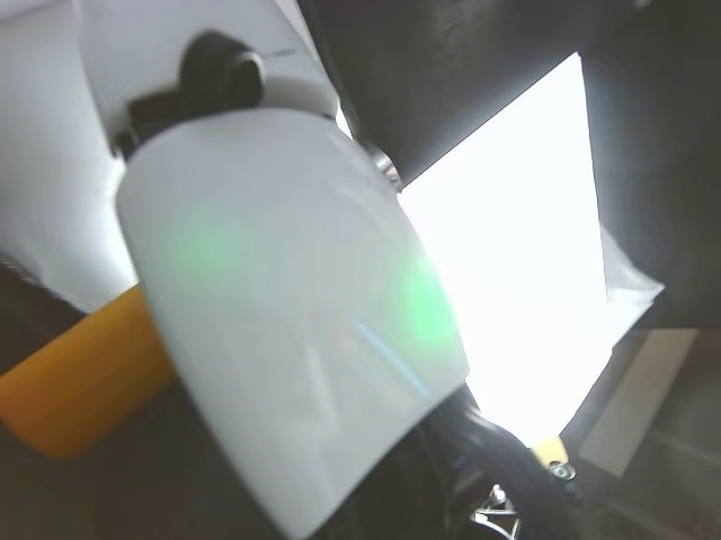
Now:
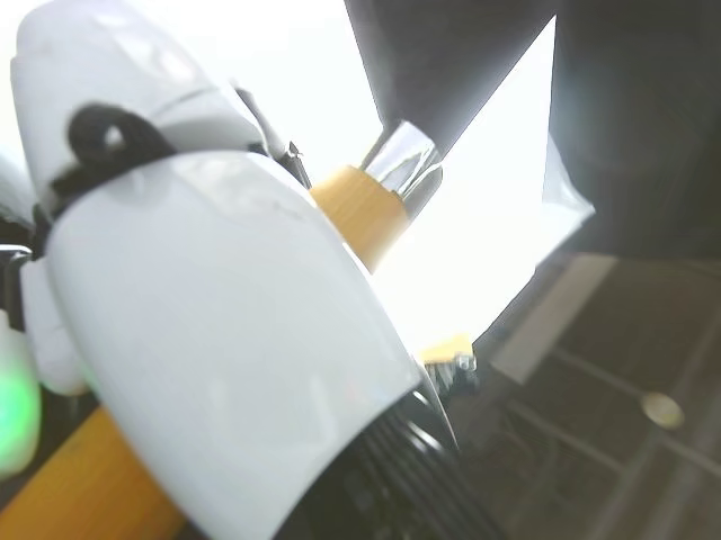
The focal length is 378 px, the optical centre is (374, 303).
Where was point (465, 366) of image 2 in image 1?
[562, 473]
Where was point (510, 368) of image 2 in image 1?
[604, 459]
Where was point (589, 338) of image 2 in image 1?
[693, 417]
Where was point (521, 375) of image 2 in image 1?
[617, 466]
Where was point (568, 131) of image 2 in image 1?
[619, 220]
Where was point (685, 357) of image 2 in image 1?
out of view
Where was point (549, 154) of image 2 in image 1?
[604, 246]
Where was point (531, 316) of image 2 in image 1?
[616, 397]
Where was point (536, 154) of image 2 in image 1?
[592, 248]
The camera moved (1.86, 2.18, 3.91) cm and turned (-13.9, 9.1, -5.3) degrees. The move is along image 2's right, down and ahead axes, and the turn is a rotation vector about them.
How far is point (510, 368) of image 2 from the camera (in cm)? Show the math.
Match in image 1: (604, 459)
Lens distortion: too large to triangulate
Depth by eye ≈ 218.2 cm
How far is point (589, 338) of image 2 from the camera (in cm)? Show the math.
Match in image 1: (693, 417)
Lens distortion: too large to triangulate
Depth by eye ≈ 219.5 cm
